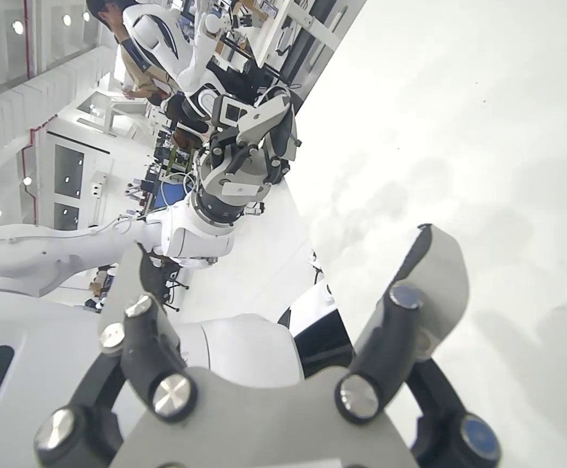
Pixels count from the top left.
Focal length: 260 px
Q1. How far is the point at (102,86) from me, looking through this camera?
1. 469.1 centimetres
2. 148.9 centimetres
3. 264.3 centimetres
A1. 1

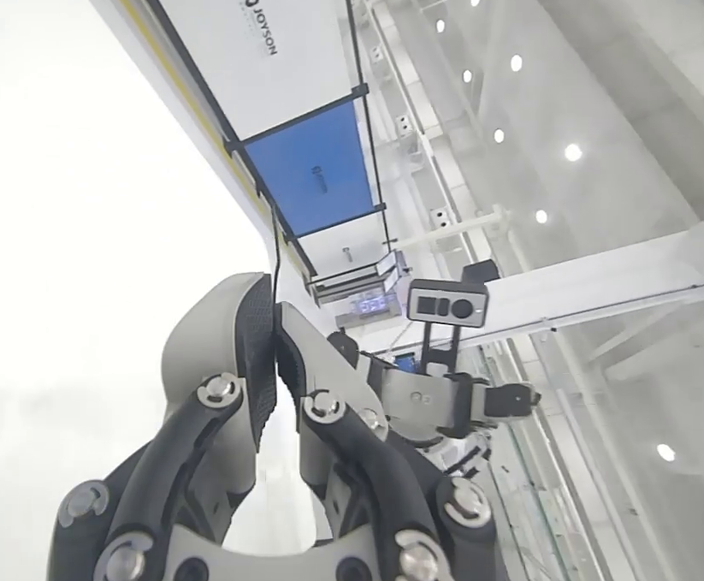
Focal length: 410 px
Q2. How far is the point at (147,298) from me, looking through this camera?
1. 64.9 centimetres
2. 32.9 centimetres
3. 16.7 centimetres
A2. 2

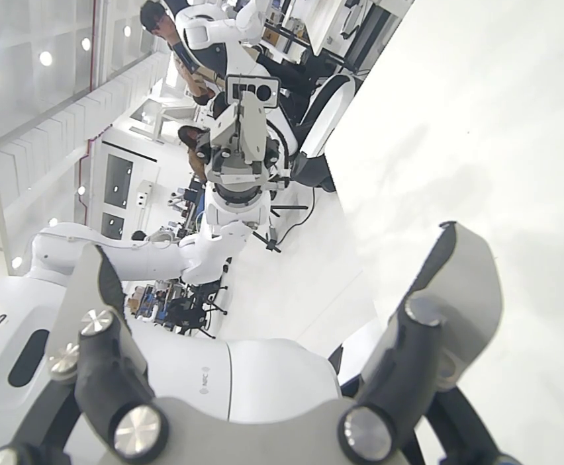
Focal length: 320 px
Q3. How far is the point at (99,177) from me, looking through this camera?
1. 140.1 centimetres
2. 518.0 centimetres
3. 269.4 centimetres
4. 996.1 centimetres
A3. 2

